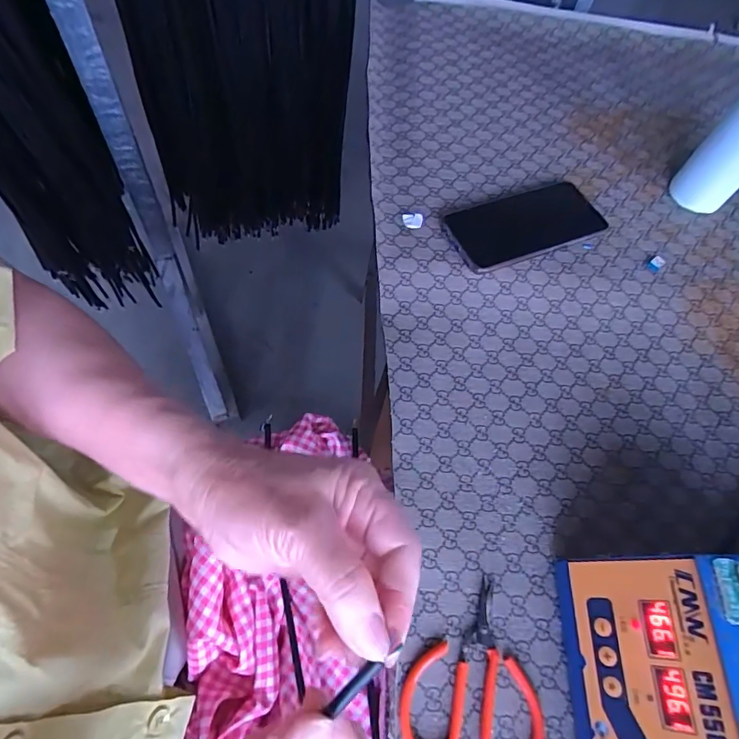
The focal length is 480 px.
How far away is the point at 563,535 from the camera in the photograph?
0.36 m

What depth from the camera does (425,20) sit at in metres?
0.59

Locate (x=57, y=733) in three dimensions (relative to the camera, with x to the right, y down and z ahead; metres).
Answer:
(-0.147, 0.171, 0.227)

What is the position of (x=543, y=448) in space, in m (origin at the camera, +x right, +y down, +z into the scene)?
(0.139, 0.064, 0.387)

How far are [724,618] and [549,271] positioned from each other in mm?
290

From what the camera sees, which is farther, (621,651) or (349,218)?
(349,218)

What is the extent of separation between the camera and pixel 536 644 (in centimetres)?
32.7

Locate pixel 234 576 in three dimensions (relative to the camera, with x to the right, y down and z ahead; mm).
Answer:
(-97, 148, 345)

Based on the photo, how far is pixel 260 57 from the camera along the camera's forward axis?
67.0 centimetres

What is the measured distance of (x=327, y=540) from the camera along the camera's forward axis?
0.18 meters

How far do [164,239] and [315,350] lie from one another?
1.532 feet

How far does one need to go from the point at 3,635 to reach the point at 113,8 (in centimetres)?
64.4

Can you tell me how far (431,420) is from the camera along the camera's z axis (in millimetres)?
390

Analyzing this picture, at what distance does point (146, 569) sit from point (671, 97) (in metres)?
0.72

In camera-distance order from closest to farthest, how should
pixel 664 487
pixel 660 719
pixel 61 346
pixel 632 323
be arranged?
pixel 61 346 < pixel 660 719 < pixel 664 487 < pixel 632 323

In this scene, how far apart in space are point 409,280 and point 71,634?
34.1cm

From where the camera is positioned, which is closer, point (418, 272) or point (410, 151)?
point (418, 272)

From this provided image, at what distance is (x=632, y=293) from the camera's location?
44.5 cm

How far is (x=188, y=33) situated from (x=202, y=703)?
2.175 feet

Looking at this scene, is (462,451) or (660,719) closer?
(660,719)

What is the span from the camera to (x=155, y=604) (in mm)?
287

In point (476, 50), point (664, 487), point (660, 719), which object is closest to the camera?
point (660, 719)

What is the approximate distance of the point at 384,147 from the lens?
1.650ft
